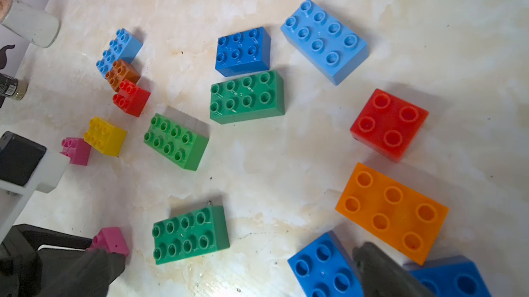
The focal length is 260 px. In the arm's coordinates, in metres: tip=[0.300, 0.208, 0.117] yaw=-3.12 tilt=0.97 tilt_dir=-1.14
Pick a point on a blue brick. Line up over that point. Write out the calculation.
Blue brick: at (326, 287)
Where the gripper would land: (304, 251)
Gap right in the image ≈ 0.012 m
Gap up in the image ≈ -0.017 m
Image right, in the arm's axes = (cos(yaw), sin(yaw)) = (cos(-3.12), sin(-3.12)) = (-1.000, -0.022)
Image up, in the arm's axes = (-sin(yaw), cos(yaw)) = (0.022, -1.000)
Move = gap right × image right + gap up × image up = 0.012 × (-1.000, -0.022) + (-0.017) × (0.022, -1.000) = (-0.012, 0.017) m
New position = tip + move = (0.300, 0.208) + (-0.012, 0.017) = (0.288, 0.225) m
Length of the move = √((-0.012)² + 0.017²) = 0.021 m
Lined up already (within 0.02 m)? 0.021 ≥ 0.02, so no
